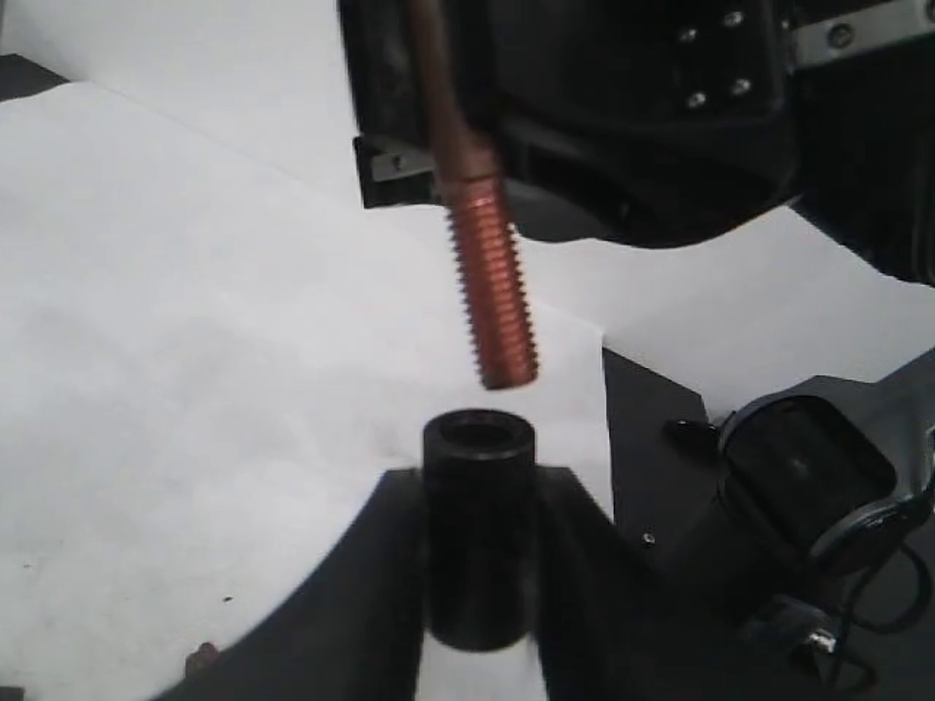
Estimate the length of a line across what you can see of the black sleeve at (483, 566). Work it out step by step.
True size ≈ 3.5 cm
Endpoints: (476, 409), (487, 651)
Apparent size = √((487 − 476)² + (651 − 409)²) = 242 px
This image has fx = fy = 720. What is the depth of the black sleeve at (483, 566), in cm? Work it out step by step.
Depth = focal length × true size / apparent size = 720 × 3.5 / 242 = 10.4 cm
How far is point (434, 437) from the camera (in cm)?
10.7
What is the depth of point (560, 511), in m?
0.097
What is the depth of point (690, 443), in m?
0.634
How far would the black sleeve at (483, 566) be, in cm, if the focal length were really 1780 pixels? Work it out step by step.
Depth = focal length × true size / apparent size = 1780 × 3.5 / 242 = 25.7 cm
